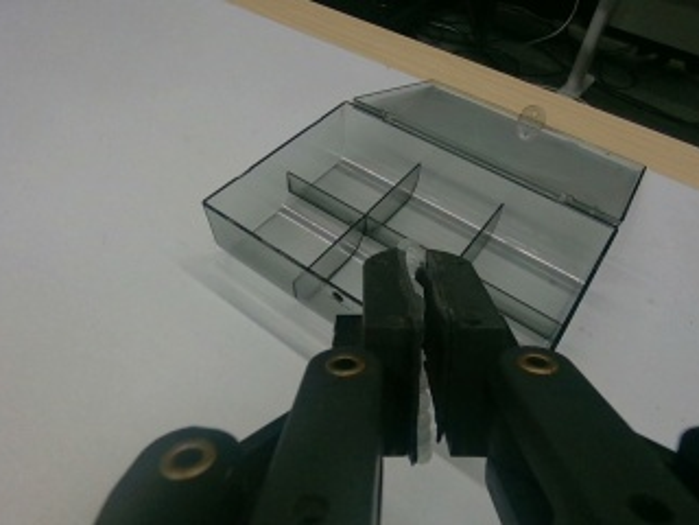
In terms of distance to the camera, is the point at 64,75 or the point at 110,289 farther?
the point at 64,75

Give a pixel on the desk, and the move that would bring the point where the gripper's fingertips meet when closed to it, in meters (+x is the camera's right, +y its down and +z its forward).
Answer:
(75, 165), offset (-0.204, -0.074, 0.225)

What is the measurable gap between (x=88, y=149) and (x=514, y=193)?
0.295m

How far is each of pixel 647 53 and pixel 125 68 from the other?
1945 millimetres

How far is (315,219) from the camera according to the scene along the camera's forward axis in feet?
0.986

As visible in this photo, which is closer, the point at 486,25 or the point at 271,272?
the point at 271,272

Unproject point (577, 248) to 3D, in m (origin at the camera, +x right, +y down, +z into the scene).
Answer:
(0.139, -0.009, 0.282)

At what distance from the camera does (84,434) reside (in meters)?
0.219

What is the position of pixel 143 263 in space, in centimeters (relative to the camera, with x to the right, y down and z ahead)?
(-11.9, 0.1, 28.1)

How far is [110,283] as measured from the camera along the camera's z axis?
272mm

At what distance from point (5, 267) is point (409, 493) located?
0.831ft

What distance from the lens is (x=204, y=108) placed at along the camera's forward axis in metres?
0.382

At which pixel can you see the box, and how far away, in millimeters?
(403, 219), 303 millimeters

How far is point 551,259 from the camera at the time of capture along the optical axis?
0.922ft

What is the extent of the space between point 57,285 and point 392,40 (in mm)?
395

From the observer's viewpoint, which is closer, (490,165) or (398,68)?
(490,165)

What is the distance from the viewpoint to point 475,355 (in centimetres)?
7.5

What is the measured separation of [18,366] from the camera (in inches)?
9.44

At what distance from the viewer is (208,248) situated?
290 millimetres
